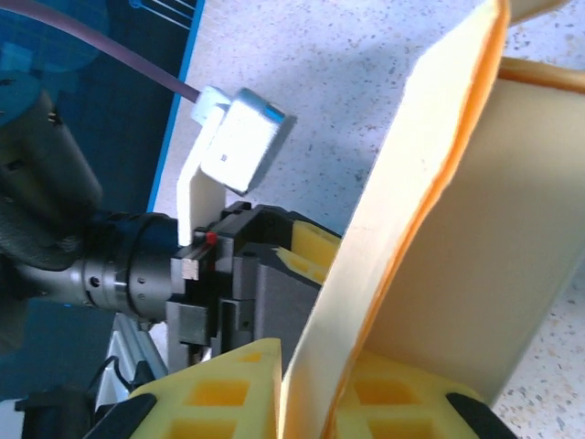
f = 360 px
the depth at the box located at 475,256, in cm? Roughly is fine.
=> 9 centimetres
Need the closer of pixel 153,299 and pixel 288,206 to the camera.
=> Pixel 153,299
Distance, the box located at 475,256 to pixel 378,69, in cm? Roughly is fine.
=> 20 centimetres
